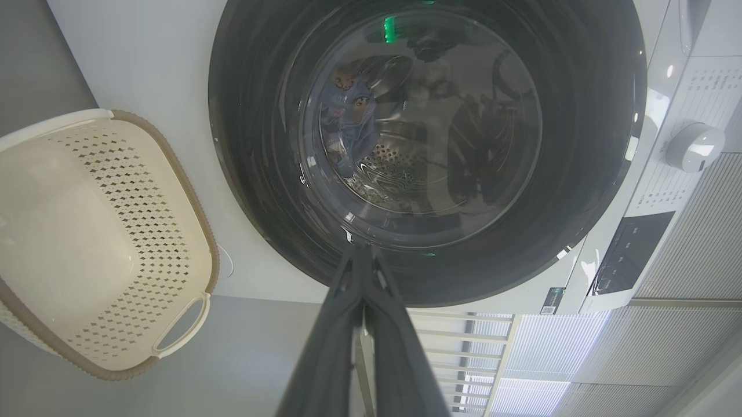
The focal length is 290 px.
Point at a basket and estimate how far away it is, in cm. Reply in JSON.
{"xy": [109, 261], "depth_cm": 42.2}
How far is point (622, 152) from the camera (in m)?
0.28
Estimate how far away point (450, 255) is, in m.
0.40
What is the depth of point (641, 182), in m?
0.33
